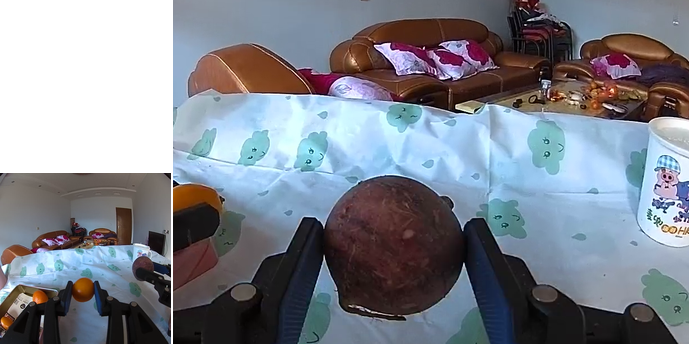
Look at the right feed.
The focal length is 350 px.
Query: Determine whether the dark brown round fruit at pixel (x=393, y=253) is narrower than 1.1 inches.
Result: no
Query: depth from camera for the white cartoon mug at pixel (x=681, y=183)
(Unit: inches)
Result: 8.1 inches
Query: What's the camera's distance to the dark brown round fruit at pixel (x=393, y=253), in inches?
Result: 3.8 inches
